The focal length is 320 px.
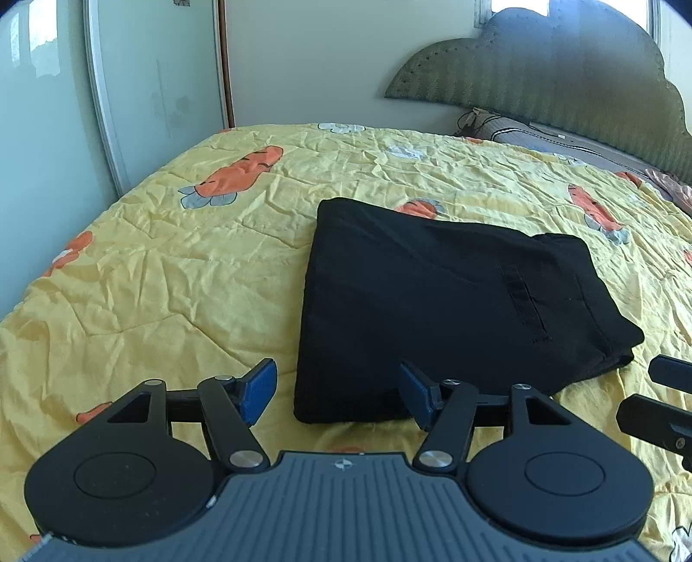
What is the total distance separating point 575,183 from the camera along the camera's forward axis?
0.507m

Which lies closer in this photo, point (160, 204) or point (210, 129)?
point (160, 204)

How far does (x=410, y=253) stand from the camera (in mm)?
274

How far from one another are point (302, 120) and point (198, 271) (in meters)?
1.332

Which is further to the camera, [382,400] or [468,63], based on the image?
[468,63]

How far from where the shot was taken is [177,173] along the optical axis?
1.492 ft

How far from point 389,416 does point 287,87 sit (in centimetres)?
150.4

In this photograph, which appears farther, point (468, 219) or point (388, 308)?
point (468, 219)

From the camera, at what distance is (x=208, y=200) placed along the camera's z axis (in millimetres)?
383

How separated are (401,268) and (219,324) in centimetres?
15.1

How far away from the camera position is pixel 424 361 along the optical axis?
7.38 inches

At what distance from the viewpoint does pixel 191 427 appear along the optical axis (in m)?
0.164

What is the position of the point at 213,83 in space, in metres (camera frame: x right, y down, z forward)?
(-0.587, -0.945, 1.169)

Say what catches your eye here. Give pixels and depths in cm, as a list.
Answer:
- padded headboard (562, 73): 92.8 cm
- pillow (540, 134): 93.3 cm
- yellow carrot-print bedspread (172, 268): 28.1 cm

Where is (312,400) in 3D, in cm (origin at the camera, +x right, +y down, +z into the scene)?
(-1.7, 6.1, 17.3)

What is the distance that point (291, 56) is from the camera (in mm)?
1160

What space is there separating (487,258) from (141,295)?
31.2 centimetres

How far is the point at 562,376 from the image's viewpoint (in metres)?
0.172
